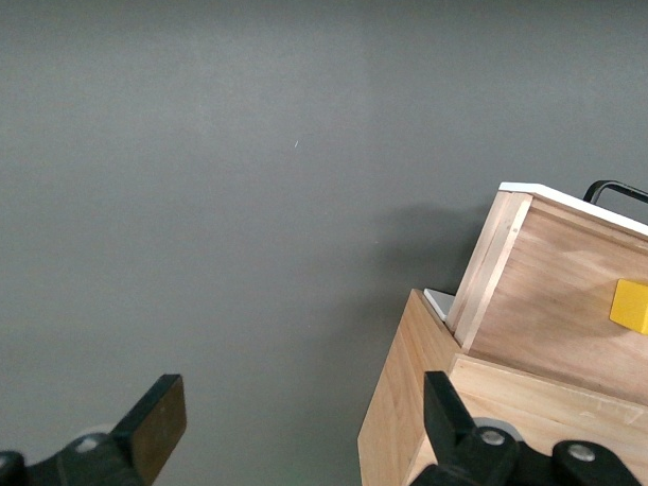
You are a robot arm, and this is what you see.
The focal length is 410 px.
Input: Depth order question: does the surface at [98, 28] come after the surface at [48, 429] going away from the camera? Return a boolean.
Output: false
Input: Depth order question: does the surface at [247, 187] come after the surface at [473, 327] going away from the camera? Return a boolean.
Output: true
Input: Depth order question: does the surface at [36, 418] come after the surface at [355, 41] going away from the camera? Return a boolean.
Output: true
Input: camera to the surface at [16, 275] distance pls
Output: 22.8 inches
